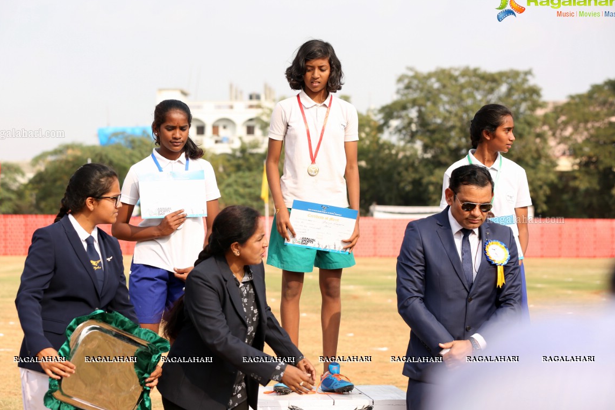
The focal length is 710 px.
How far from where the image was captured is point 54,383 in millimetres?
3101

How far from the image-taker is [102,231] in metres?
3.77

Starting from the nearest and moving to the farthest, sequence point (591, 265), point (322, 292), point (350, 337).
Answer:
point (322, 292), point (350, 337), point (591, 265)

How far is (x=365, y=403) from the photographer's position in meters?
3.97

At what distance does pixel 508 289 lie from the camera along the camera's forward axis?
149 inches

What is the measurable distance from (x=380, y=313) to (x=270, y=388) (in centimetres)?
812

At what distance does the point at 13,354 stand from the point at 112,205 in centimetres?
538

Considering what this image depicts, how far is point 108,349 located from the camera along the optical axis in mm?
3293

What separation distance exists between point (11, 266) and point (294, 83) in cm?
2181

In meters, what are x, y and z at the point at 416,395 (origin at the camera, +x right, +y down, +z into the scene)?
(0.56, 0.98, 3.64)

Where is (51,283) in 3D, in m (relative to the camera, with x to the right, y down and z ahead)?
(-1.21, 0.37, 3.34)

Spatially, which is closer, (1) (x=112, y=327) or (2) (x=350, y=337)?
(1) (x=112, y=327)

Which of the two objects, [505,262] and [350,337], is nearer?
[505,262]

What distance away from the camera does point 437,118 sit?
1611 inches

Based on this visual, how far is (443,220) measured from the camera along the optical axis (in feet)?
12.6

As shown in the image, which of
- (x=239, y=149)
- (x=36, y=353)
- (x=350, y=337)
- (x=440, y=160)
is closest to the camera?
(x=36, y=353)

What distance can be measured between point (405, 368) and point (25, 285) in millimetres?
1927

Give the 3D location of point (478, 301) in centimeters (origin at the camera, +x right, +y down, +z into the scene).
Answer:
(90, 50, 372)

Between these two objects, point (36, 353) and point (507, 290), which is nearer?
point (36, 353)

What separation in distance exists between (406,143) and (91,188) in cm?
4051

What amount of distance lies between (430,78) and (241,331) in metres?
40.5

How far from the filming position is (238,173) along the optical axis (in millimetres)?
46119

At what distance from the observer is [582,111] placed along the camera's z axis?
4334 cm
